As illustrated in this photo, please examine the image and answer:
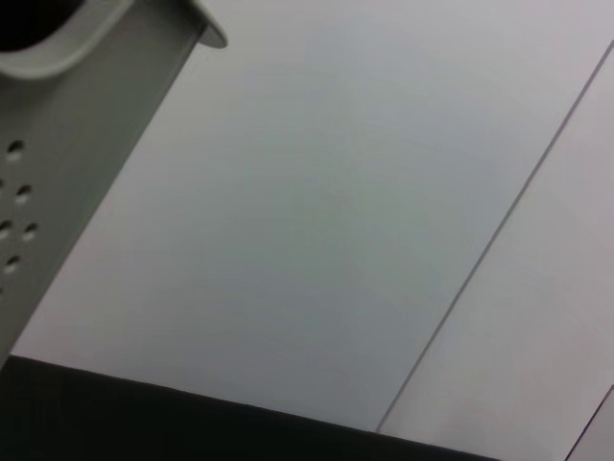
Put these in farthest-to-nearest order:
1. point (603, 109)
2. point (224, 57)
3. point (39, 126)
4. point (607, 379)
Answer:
point (607, 379)
point (603, 109)
point (224, 57)
point (39, 126)

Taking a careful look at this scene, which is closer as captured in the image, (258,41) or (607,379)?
(258,41)

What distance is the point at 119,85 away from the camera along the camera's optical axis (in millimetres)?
168

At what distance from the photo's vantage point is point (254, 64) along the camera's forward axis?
429 millimetres

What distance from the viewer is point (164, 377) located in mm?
529

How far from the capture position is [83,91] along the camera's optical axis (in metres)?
0.156

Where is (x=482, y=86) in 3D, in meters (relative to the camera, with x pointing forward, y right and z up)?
(0.503, 0.155, 0.125)

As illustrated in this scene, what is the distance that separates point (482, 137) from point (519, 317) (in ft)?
0.778

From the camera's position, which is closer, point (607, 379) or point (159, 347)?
point (159, 347)

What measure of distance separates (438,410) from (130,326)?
383 millimetres

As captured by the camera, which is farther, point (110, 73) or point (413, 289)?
point (413, 289)

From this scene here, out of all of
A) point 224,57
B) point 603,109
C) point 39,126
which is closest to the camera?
point 39,126

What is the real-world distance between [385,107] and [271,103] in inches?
3.91

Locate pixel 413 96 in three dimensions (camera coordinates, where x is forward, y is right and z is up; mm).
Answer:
(487, 94, 113)

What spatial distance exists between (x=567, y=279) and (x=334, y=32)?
39.9 cm

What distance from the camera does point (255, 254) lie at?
1.650 ft

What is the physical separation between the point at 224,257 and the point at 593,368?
0.525 metres

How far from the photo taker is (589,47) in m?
0.520

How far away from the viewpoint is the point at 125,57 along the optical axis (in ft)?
0.536

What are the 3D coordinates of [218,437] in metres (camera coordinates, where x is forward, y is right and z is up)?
(0.400, -0.056, -0.139)

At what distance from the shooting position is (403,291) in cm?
58.0

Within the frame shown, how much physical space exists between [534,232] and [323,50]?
0.306m

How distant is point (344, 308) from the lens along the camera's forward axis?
0.565 meters
